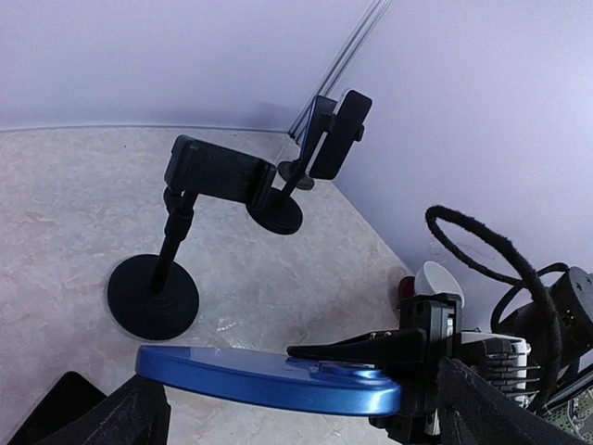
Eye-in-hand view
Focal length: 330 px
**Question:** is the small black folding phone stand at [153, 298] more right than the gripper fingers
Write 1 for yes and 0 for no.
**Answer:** 0

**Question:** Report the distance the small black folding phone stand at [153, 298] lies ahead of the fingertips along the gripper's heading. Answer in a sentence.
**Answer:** Projected onto the approach axis, the distance from the fingertips to the small black folding phone stand at [153, 298] comes to 203 mm.

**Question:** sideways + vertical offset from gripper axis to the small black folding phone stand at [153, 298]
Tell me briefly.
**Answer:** Move 161 mm left and 137 mm down.

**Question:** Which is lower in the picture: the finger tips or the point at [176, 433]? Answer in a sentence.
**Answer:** The point at [176, 433] is lower in the picture.

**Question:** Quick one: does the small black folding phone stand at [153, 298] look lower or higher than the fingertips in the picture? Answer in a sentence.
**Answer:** In the picture, the small black folding phone stand at [153, 298] appears higher than the fingertips.

